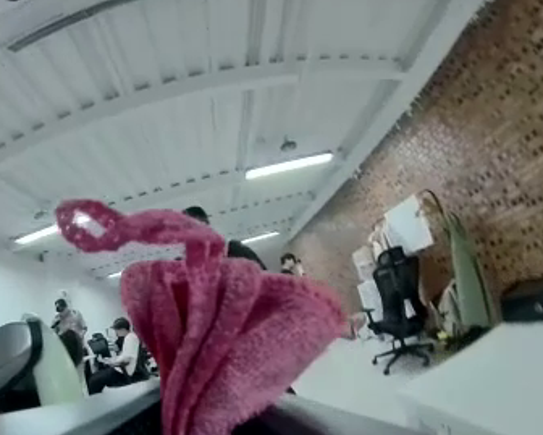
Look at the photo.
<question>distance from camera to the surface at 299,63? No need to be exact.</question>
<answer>2.27 metres</answer>
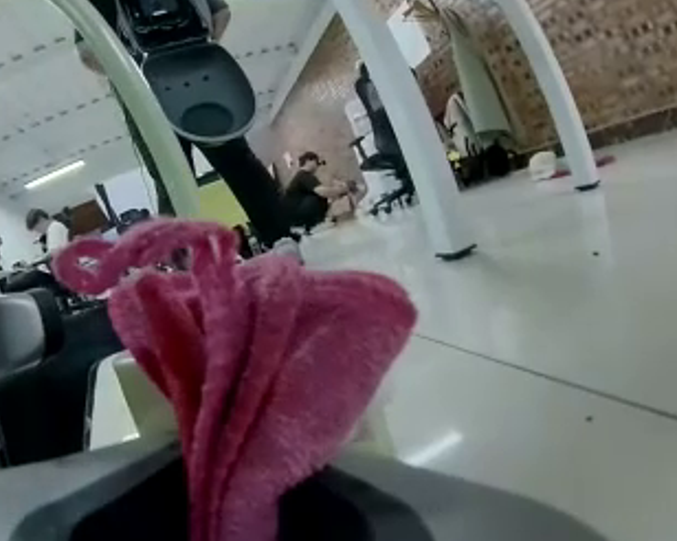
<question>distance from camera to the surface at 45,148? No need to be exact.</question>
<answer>3.82 metres</answer>
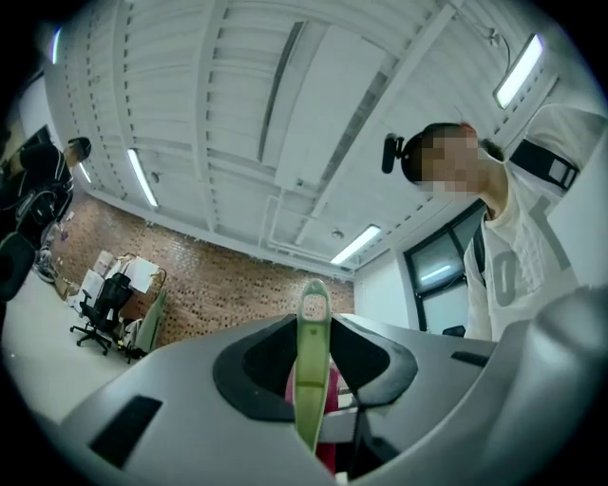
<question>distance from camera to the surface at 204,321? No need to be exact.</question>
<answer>1.93 metres</answer>
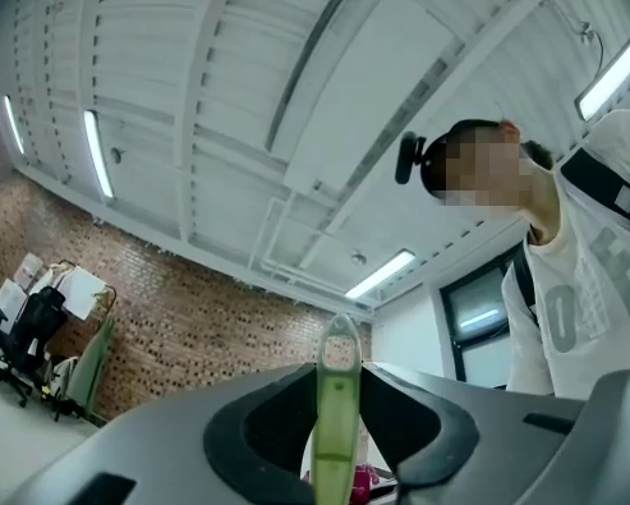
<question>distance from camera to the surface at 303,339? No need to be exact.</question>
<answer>2.73 metres</answer>
